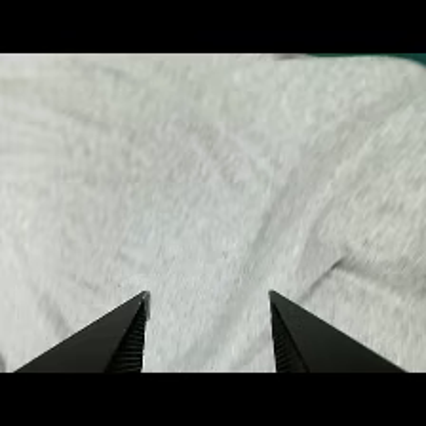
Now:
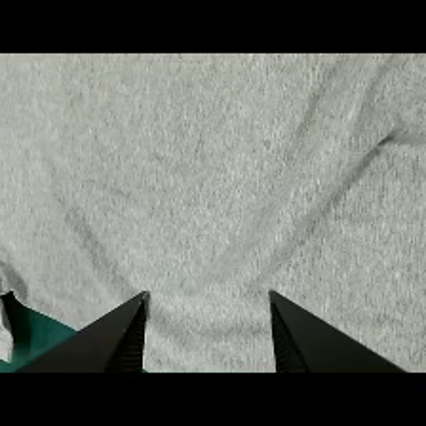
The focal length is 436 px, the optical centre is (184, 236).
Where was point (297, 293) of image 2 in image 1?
hidden
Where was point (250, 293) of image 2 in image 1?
hidden
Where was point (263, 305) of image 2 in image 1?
hidden
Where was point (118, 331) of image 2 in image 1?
on the gripper
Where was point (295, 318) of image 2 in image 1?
on the gripper
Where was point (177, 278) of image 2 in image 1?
hidden
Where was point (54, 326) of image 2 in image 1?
hidden
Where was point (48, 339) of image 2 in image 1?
hidden
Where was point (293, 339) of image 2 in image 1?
on the gripper
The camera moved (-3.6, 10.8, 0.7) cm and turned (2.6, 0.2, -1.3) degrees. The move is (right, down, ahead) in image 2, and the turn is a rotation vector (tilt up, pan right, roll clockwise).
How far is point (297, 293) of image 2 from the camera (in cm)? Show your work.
In image 1: hidden, so can't triangulate
Depth ≈ 35.8 cm
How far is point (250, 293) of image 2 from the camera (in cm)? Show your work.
In image 1: hidden, so can't triangulate
Depth ≈ 37.4 cm
